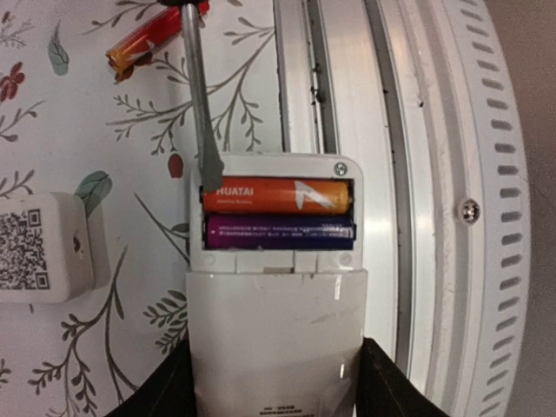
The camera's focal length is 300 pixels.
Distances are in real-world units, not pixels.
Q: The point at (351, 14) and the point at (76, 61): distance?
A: I'd say 118 mm.
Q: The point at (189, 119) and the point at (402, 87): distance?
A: I'd say 85 mm.
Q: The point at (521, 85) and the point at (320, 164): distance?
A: I'd say 141 mm.
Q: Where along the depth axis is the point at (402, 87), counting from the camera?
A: About 108 mm.
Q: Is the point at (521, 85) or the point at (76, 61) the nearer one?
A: The point at (76, 61) is closer.
